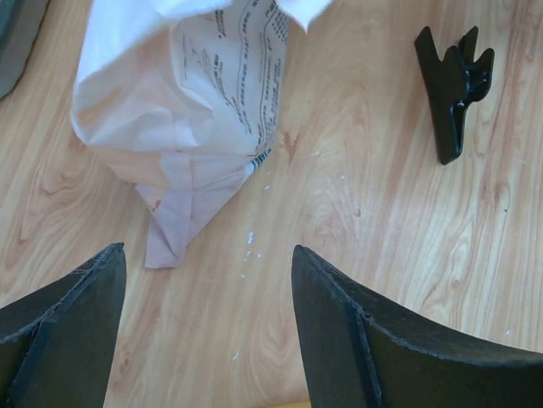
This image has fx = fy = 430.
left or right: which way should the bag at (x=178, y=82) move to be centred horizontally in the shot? right
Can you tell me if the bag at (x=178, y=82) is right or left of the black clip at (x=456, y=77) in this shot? left
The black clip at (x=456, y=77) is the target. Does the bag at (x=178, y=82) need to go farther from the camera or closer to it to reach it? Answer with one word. farther
